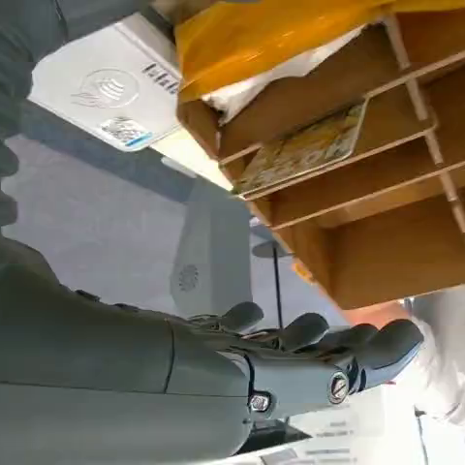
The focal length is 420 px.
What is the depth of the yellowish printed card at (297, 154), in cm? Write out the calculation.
True size ≈ 5.7 cm
Edges: (239, 180), (359, 127)
Size in the image = sqrt((359 - 239)^2 + (180 - 127)^2) = 131 px
Depth = focal length * true size / size in the image = 420 * 5.7 / 131 = 18.3 cm
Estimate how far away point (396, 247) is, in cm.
28.4
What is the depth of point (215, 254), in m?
1.362
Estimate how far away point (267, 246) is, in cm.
262.2
